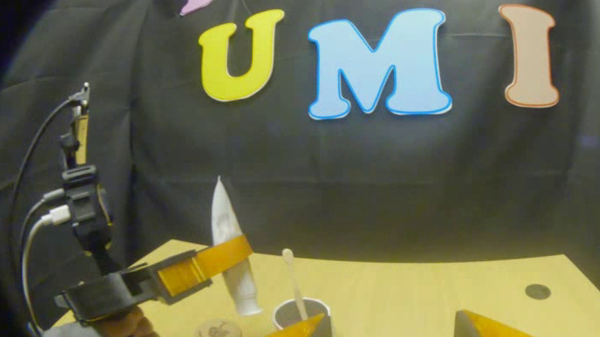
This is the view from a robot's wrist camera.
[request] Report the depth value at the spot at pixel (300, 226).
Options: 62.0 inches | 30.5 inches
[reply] 30.5 inches
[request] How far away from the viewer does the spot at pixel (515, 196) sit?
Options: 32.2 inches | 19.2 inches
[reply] 19.2 inches
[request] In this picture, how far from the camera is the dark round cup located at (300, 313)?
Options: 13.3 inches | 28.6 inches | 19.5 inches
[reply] 13.3 inches
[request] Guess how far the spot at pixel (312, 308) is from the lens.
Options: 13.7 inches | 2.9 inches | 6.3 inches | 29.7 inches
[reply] 13.7 inches
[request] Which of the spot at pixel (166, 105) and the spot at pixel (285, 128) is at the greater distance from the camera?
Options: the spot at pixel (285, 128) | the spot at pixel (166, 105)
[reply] the spot at pixel (166, 105)
